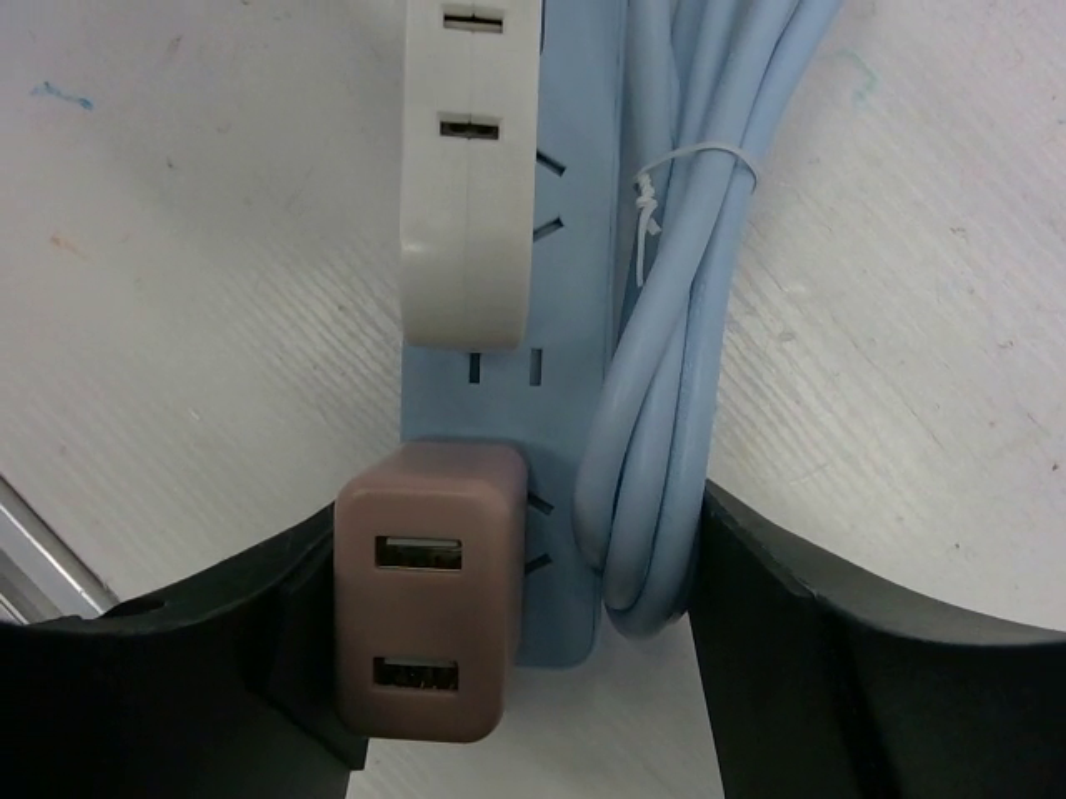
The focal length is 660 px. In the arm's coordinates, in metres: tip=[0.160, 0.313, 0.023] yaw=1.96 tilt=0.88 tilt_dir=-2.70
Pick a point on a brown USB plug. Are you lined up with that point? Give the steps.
Brown USB plug: at (430, 523)
Going straight down, the gripper lands at: (540, 488)
Error right in the picture ≈ -0.011 m
Error up in the picture ≈ 0.002 m
Picture right, in the arm's axes = (cos(yaw), sin(yaw)) = (cos(1.96), sin(1.96)) = (-0.379, 0.925)
Picture up, in the arm's axes = (-sin(yaw), cos(yaw)) = (-0.925, -0.379)
Move = error right * picture right + error up * picture up = -0.011 * (-0.379, 0.925) + 0.002 * (-0.925, -0.379) = (0.002, -0.011) m
Target = tip + move = (0.160, 0.313) + (0.002, -0.011) = (0.162, 0.302) m
Length of the move = sqrt(0.002^2 + (-0.011)^2) = 0.011 m
Lined up (within 0.02 m)? 0.011 < 0.02, so yes
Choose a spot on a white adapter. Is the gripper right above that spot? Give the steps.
White adapter: at (472, 62)
Going straight down, the gripper lands at: (540, 488)
Error right in the picture ≈ -0.004 m
Error up in the picture ≈ 0.060 m
Picture right, in the arm's axes = (cos(yaw), sin(yaw)) = (cos(1.96), sin(1.96)) = (-0.379, 0.925)
Picture up, in the arm's axes = (-sin(yaw), cos(yaw)) = (-0.925, -0.379)
Move = error right * picture right + error up * picture up = -0.004 * (-0.379, 0.925) + 0.060 * (-0.925, -0.379) = (-0.054, -0.026) m
Target = tip + move = (0.160, 0.313) + (-0.054, -0.026) = (0.106, 0.287) m
Length of the move = sqrt((-0.054)^2 + (-0.026)^2) = 0.060 m
Lined up (within 0.02 m)? 0.060 >= 0.02, so no
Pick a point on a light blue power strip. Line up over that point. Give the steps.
Light blue power strip: at (530, 398)
Going straight down, the gripper lands at: (540, 488)
Error right in the picture ≈ -0.001 m
Error up in the picture ≈ 0.021 m
Picture right, in the arm's axes = (cos(yaw), sin(yaw)) = (cos(1.96), sin(1.96)) = (-0.379, 0.925)
Picture up, in the arm's axes = (-sin(yaw), cos(yaw)) = (-0.925, -0.379)
Move = error right * picture right + error up * picture up = -0.001 * (-0.379, 0.925) + 0.021 * (-0.925, -0.379) = (-0.019, -0.009) m
Target = tip + move = (0.160, 0.313) + (-0.019, -0.009) = (0.141, 0.304) m
Length of the move = sqrt((-0.019)^2 + (-0.009)^2) = 0.021 m
Lined up before moving (within 0.02 m)? 0.021 >= 0.02, so no
